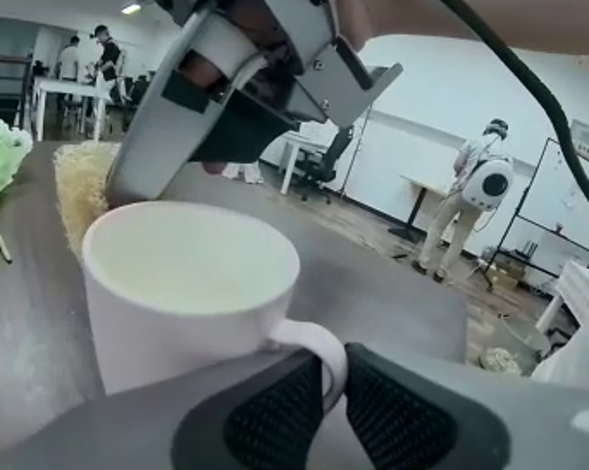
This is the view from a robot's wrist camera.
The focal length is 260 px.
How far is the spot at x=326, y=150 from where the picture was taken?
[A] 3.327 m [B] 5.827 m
A
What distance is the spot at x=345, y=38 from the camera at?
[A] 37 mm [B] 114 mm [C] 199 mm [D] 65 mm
B
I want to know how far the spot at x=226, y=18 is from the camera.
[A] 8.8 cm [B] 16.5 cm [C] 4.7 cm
A
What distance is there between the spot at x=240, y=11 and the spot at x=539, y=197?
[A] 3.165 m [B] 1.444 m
A
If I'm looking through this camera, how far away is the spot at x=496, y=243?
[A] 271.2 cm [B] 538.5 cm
A
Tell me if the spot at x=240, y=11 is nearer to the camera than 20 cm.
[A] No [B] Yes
B
